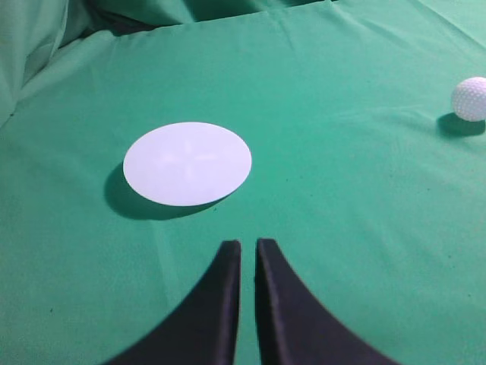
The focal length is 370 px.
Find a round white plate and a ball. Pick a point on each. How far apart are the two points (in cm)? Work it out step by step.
Round white plate: at (190, 163), depth ≈ 34.5 cm
Ball: at (469, 93), depth ≈ 33.0 cm
Difference in the image plane ≈ 25.5 cm
Depth difference = 34.5 - 33.0 = 1.5 cm
Straight-line distance = √(difference in the image plane² + depth difference²) = √(25.5² + 1.5²) = 25.5 cm
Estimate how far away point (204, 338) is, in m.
0.068
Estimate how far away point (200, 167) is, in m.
0.341
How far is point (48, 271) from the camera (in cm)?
28.1
